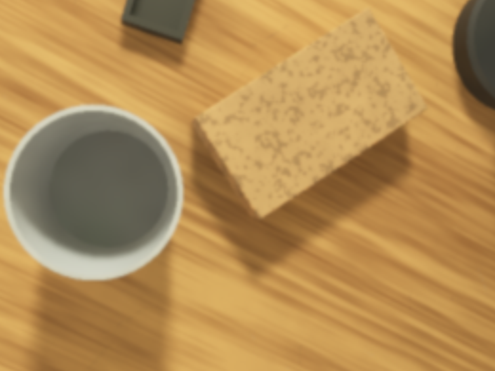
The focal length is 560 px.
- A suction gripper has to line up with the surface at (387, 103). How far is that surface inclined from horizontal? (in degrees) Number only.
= 0
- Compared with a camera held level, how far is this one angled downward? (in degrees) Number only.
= 80
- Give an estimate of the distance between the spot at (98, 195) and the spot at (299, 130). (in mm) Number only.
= 126
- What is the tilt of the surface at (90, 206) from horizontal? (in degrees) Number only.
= 0
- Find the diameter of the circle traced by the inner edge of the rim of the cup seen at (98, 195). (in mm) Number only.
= 72
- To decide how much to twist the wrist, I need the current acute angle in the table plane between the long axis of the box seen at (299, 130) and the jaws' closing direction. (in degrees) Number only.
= 32
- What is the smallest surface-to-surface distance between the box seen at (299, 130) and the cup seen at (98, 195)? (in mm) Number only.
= 26
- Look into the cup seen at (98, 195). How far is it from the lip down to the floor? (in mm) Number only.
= 94
